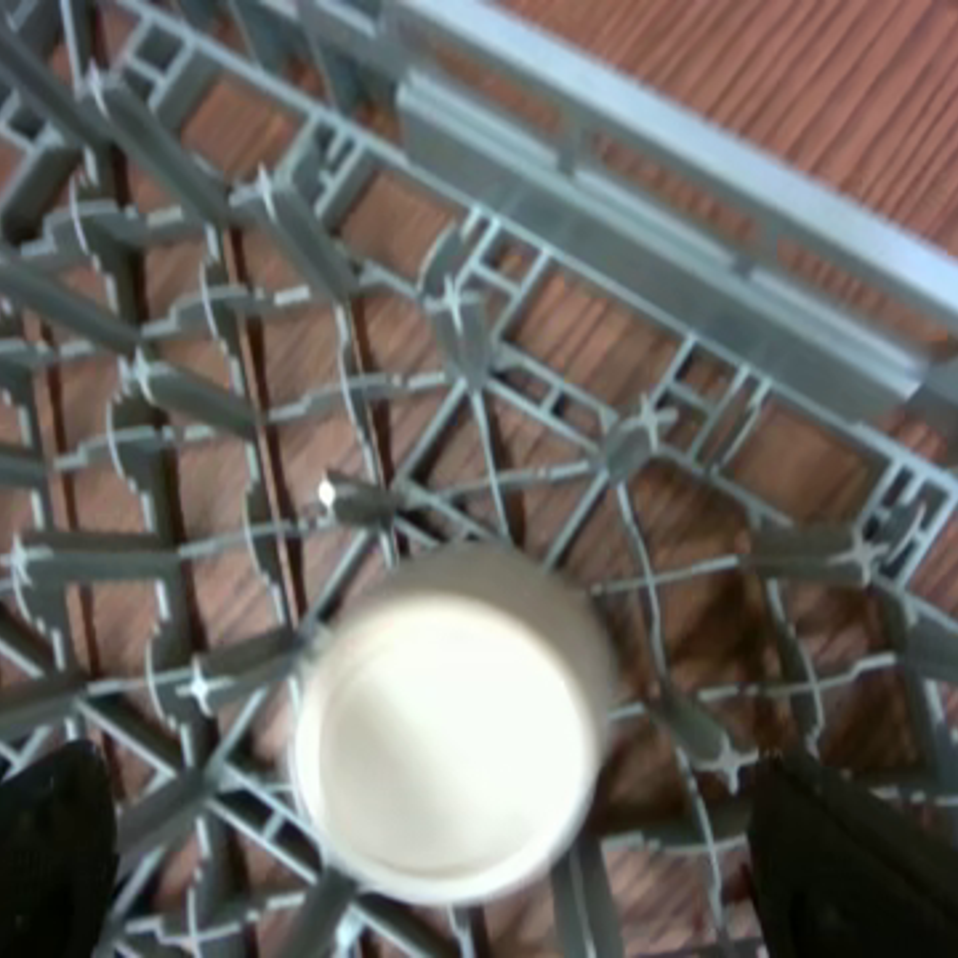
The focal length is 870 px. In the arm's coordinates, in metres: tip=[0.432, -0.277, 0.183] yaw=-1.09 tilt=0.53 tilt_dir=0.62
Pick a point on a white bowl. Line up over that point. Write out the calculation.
White bowl: at (456, 682)
Going straight down, the gripper lands at: (456, 701)
Offset right in the image ≈ 0.000 m
Offset up in the image ≈ 0.004 m
Image right, in the arm's axes = (cos(yaw), sin(yaw)) = (cos(-1.09), sin(-1.09)) = (0.462, -0.887)
Image up, in the arm's axes = (-sin(yaw), cos(yaw)) = (0.887, 0.462)
Move = offset right × image right + offset up × image up = 0.000 × (0.462, -0.887) + 0.004 × (0.887, 0.462) = (0.004, 0.002) m
Goal = tip + move = (0.432, -0.277) + (0.004, 0.002) = (0.436, -0.275) m
Length of the move = √(0.004² + 0.002²) = 0.004 m
Already lined up (within 0.02 m)? 0.004 < 0.02, so yes
